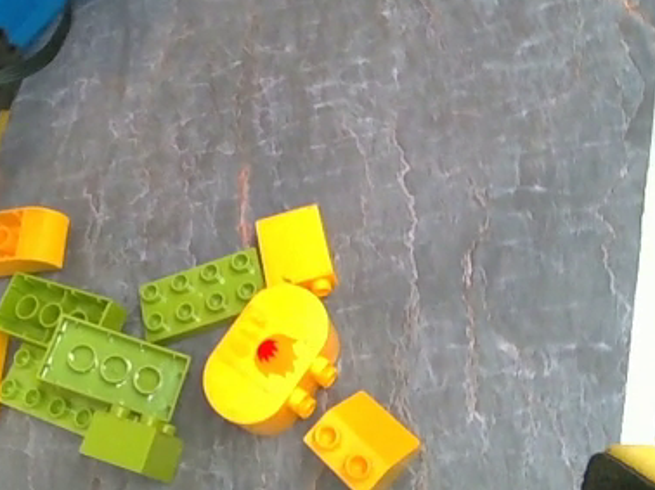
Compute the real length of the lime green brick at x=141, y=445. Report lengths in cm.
about 4.2 centimetres

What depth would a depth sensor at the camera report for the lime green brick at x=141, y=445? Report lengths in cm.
about 28.3 centimetres

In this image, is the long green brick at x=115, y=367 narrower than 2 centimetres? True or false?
false

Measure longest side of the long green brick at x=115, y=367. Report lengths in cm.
about 6.4 centimetres

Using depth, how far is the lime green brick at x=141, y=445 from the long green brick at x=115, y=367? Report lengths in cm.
about 4.3 centimetres

